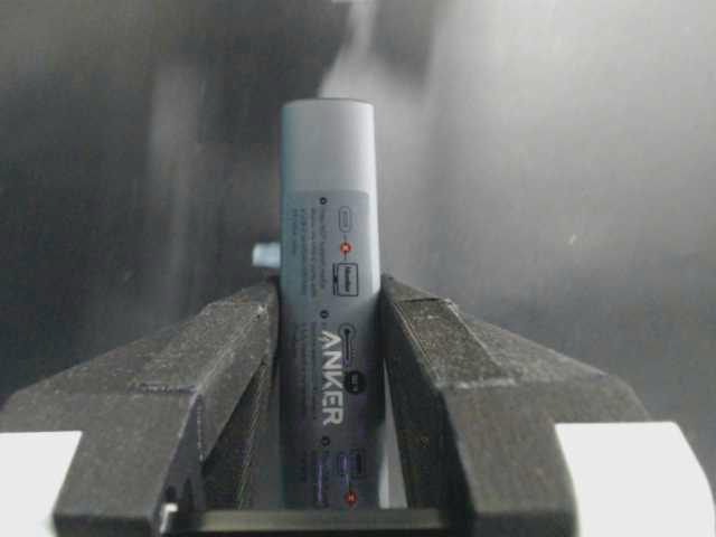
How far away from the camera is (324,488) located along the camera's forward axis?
0.456 ft

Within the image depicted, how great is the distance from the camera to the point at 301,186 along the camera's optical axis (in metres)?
0.15

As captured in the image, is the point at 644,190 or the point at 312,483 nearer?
the point at 312,483

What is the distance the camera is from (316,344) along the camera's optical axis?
0.14 meters

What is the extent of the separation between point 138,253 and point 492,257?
3.91 inches

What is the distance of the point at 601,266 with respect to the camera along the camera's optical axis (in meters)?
0.21

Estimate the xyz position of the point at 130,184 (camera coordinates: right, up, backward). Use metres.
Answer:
(-0.057, 0.021, -0.188)

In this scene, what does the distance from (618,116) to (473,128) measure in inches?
1.86

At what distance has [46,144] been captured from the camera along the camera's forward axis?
0.607ft

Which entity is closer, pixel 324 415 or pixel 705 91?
pixel 324 415

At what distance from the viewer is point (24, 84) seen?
7.29 inches

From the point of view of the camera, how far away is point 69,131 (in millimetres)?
186

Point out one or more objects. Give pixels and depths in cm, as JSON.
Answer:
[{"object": "hub", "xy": [327, 258], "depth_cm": 14.6}]

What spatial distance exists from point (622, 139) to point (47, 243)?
0.17 metres

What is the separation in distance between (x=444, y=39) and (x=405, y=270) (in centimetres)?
6.9

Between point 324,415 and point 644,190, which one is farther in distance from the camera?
point 644,190

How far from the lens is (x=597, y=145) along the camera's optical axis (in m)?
0.22

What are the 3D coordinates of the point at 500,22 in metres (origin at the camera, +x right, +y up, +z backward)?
(0.046, 0.072, -0.212)
